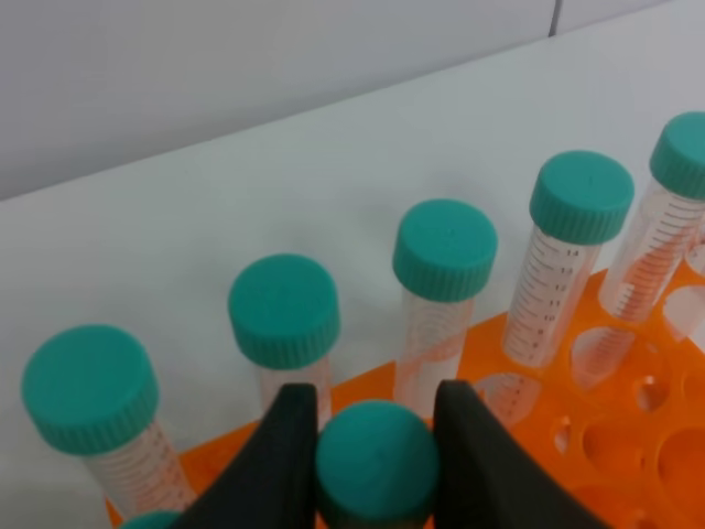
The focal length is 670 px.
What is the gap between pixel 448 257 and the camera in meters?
0.120

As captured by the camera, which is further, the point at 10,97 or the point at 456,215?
the point at 10,97

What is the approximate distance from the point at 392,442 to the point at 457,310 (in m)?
0.034

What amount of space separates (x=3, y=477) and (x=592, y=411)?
0.178 metres

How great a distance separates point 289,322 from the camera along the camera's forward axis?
0.115 metres

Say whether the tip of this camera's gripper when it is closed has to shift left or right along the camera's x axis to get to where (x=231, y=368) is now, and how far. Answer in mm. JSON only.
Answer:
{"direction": "left", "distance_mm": 49}

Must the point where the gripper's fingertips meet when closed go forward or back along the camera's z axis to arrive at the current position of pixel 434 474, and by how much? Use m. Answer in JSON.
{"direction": "back", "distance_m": 0.023}

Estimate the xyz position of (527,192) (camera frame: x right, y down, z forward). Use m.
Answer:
(0.076, -0.034, 0.302)

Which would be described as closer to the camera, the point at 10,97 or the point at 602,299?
the point at 602,299

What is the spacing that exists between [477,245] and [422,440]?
0.123 feet

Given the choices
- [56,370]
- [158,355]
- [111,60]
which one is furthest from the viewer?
[111,60]

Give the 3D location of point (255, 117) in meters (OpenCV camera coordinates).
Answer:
(-0.051, -0.075, 0.332)

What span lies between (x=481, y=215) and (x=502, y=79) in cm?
25.4

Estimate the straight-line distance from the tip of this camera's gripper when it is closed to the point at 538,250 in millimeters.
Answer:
55

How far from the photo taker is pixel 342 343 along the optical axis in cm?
24.7

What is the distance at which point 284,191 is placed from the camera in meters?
0.298

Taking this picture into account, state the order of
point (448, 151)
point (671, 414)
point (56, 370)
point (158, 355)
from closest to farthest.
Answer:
point (56, 370) → point (671, 414) → point (158, 355) → point (448, 151)

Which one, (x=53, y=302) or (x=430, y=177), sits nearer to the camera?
(x=53, y=302)

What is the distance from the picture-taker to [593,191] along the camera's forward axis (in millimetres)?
135

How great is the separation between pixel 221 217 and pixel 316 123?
76mm

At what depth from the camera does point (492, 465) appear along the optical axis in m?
0.091

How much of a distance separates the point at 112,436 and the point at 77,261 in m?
0.178

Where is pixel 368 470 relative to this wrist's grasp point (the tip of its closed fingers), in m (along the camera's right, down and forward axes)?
(-0.002, 0.000, -0.024)

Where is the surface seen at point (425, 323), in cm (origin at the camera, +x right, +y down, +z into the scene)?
(1.3, 1.1, 13.3)

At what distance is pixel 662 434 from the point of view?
0.177 m

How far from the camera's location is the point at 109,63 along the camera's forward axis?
0.278 metres

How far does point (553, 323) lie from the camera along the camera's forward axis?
16.4 centimetres
